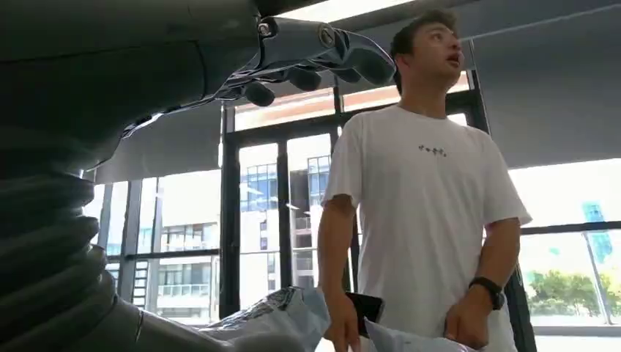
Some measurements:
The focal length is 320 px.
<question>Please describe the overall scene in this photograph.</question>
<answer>A man in a white T-shirt stands indoors, looking off to one side, with silvery-white crumpled packaging in front of him. A dark robotic hand and arm extend into view from the left. Behind him are large dark-framed windows with partly lowered grey shades, through which buildings and greenery are visible.</answer>
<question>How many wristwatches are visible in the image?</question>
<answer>One wristwatch.</answer>
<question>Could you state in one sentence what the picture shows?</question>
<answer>The picture shows a man in a white T-shirt standing before large windows, with a dark robotic hand and arm in the foreground.</answer>
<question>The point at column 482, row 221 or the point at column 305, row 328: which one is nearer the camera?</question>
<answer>the point at column 305, row 328</answer>
